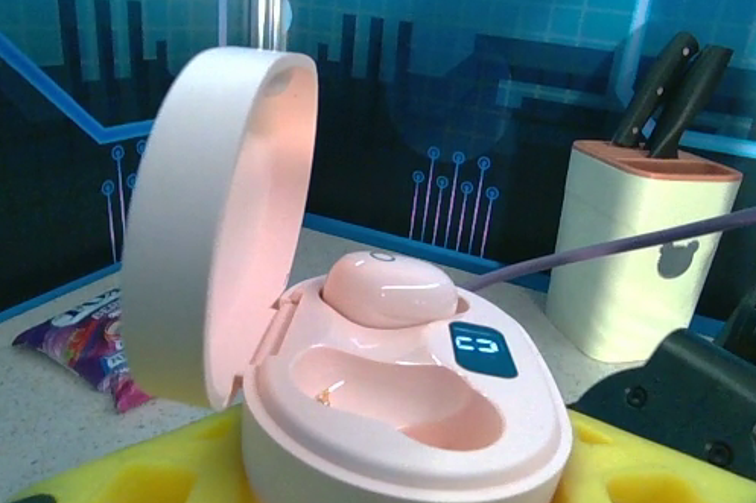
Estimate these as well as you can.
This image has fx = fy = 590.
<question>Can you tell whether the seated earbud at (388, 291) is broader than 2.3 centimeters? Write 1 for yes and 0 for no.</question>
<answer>0</answer>
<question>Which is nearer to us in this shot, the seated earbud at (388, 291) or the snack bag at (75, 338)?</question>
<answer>the seated earbud</answer>
